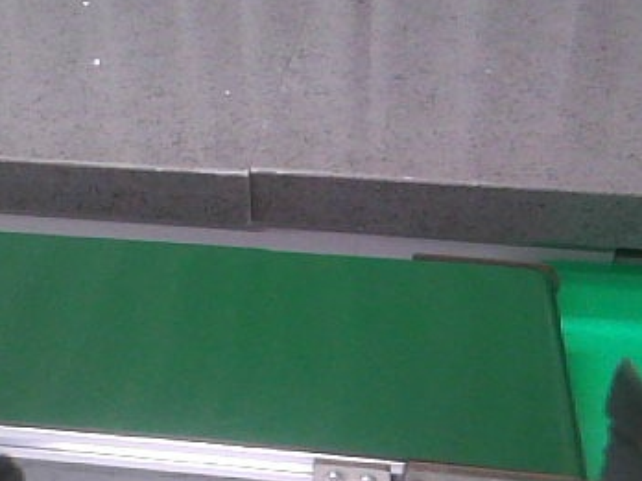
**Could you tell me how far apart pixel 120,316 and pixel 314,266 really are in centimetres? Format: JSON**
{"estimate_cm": 11.0}

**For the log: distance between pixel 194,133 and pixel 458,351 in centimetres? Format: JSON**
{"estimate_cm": 23.9}

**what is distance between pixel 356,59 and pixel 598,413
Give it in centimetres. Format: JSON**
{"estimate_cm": 32.2}

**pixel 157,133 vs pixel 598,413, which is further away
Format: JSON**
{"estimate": "pixel 157,133"}

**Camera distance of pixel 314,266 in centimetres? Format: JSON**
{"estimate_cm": 50.6}

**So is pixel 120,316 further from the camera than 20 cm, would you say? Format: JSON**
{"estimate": true}

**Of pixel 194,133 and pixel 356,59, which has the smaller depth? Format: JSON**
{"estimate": "pixel 194,133"}

